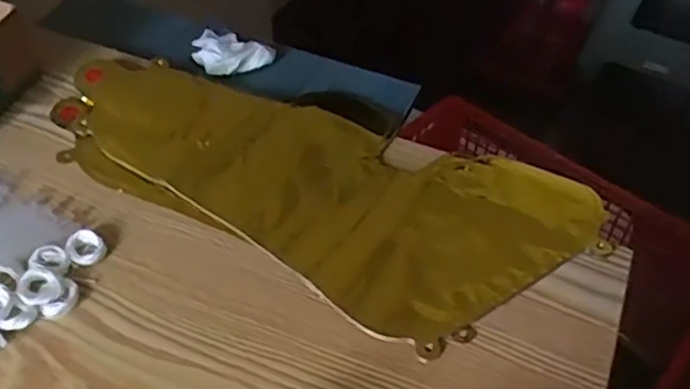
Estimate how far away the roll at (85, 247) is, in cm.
47.2
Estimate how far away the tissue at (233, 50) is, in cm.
64.8
